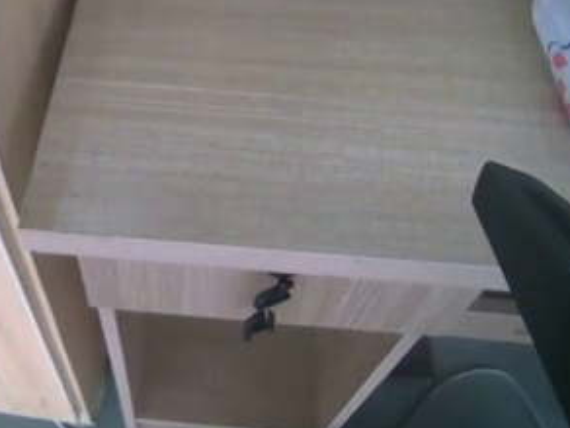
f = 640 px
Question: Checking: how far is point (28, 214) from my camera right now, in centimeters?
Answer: 39.0 cm from the camera.

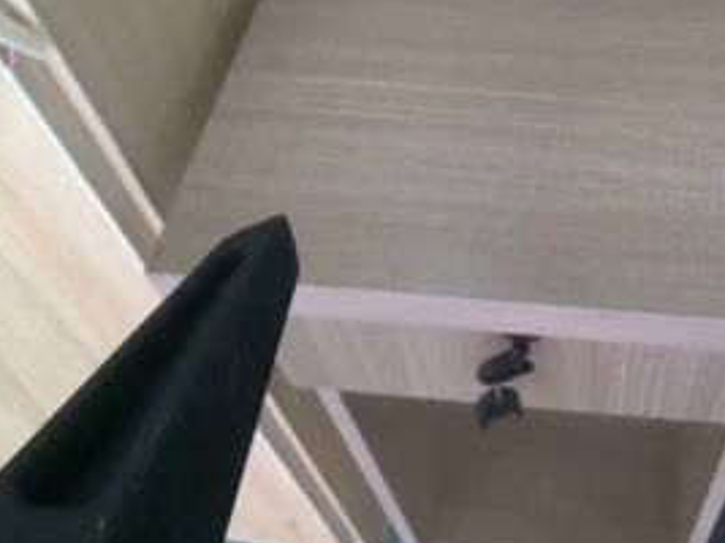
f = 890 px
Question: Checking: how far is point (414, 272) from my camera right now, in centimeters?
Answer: 41.7 cm from the camera.

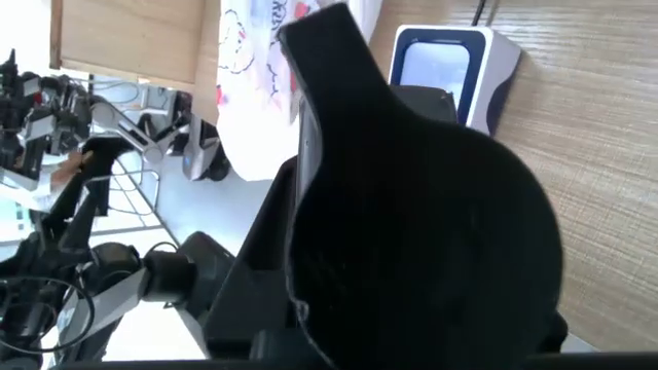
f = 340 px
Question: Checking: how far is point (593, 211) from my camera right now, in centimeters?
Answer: 26.3 cm from the camera.

